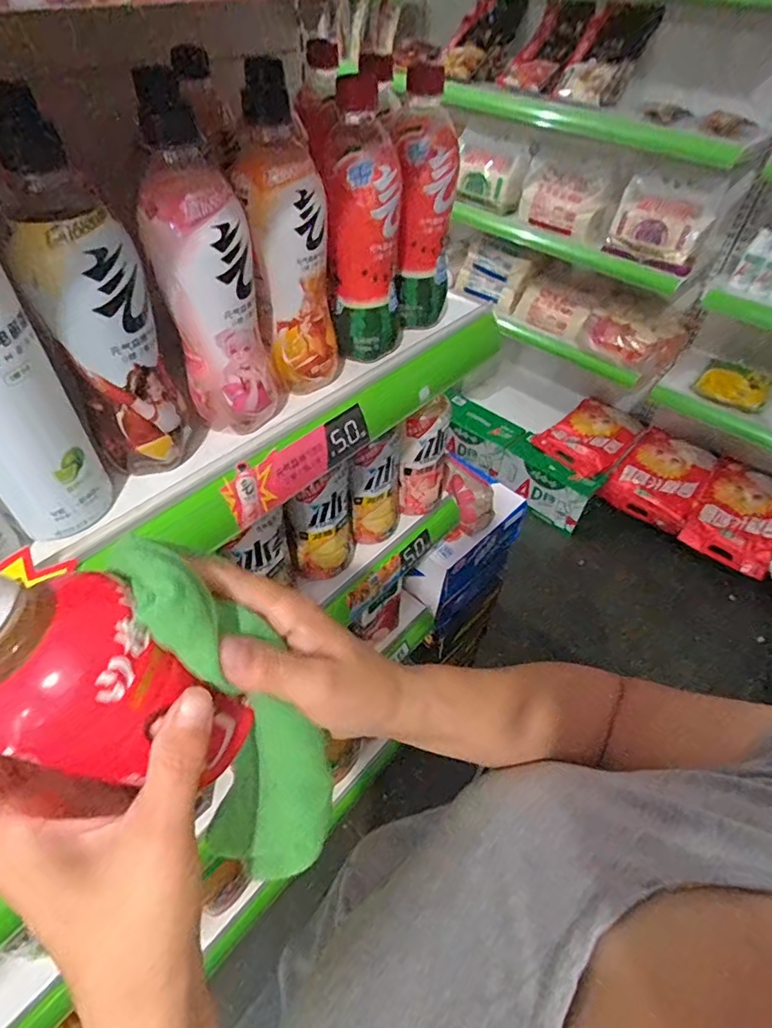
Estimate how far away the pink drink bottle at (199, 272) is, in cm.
36.9
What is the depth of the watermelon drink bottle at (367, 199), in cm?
45.2
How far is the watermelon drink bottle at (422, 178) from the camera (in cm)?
48.6
